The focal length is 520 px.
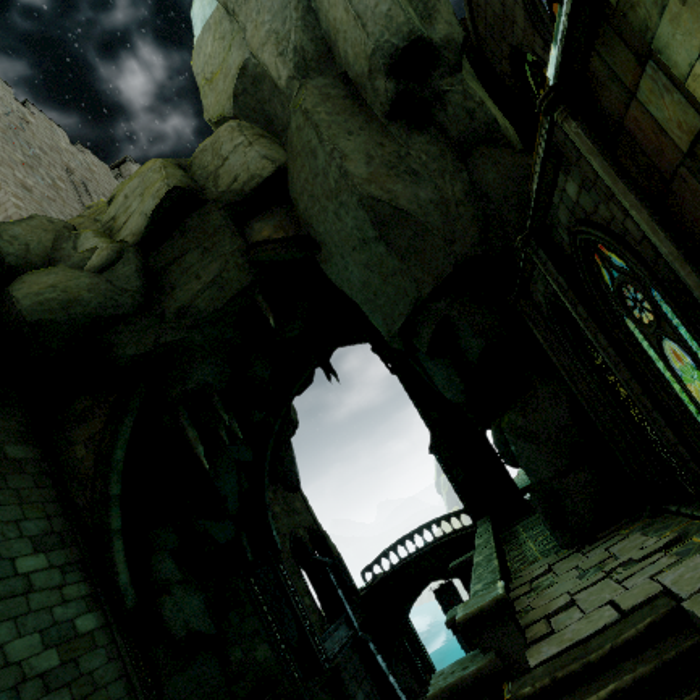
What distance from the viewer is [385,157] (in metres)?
12.8

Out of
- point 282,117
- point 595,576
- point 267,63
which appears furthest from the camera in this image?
point 282,117

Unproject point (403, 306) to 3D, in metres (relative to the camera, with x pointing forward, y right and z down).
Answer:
(13.35, 1.46, -1.11)

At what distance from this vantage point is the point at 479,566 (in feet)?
40.3

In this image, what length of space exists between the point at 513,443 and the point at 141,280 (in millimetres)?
11138

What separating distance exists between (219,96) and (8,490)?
1305 cm

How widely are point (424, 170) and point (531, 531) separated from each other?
12.9m

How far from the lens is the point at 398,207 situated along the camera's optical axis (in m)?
12.3

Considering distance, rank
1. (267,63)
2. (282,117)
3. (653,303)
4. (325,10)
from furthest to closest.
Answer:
(282,117) → (267,63) → (325,10) → (653,303)

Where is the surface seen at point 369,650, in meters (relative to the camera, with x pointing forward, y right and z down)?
(26.61, 1.16, 15.89)

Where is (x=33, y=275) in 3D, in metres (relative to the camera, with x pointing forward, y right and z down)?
(14.32, -8.01, -1.87)

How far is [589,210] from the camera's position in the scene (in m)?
6.66

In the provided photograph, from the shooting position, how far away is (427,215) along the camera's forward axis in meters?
12.4

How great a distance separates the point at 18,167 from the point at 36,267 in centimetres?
935

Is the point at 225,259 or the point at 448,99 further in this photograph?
the point at 225,259

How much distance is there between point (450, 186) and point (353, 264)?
10.7 ft

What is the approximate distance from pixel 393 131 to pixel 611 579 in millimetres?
11117

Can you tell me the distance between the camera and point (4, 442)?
566 inches

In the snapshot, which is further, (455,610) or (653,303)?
(455,610)

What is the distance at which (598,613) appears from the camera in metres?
7.19

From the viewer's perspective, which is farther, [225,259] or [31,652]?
[225,259]

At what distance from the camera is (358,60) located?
13.2 m

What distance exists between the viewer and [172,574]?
1545 cm
